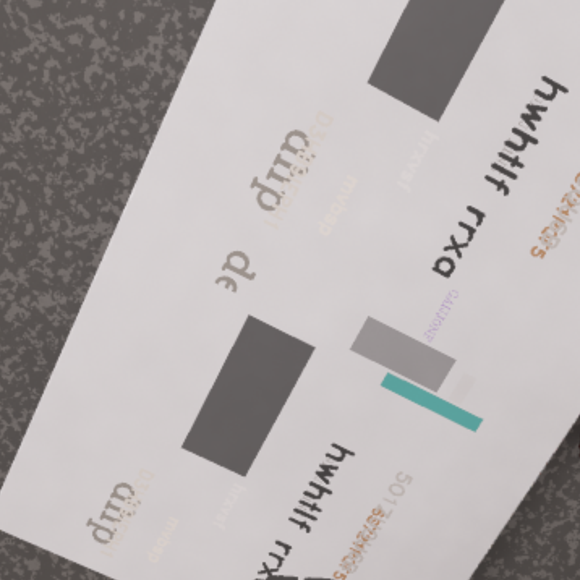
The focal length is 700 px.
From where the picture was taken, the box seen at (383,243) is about 20.6cm away.
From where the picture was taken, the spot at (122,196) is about 23.1cm away.
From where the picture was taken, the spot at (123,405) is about 22.9cm away.
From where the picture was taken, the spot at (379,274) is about 20.9cm away.
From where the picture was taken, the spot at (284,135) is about 20.0cm away.
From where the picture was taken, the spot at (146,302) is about 21.8cm away.
